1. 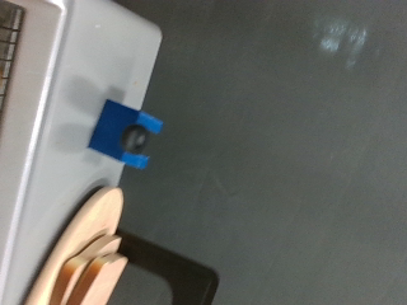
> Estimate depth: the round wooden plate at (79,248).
14.9 inches
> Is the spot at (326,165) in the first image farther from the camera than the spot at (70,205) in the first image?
yes
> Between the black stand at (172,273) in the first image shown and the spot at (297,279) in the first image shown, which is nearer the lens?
the black stand at (172,273) in the first image shown
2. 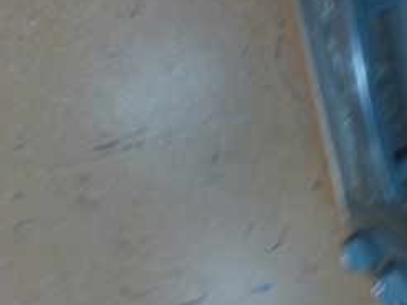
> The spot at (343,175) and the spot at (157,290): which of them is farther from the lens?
the spot at (157,290)
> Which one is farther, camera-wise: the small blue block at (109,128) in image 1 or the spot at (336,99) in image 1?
the spot at (336,99) in image 1
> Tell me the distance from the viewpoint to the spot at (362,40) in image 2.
11.0 inches
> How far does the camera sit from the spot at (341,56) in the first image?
21.3 inches
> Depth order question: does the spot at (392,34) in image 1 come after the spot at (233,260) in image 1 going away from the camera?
no
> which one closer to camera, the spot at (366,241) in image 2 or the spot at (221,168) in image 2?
the spot at (366,241) in image 2
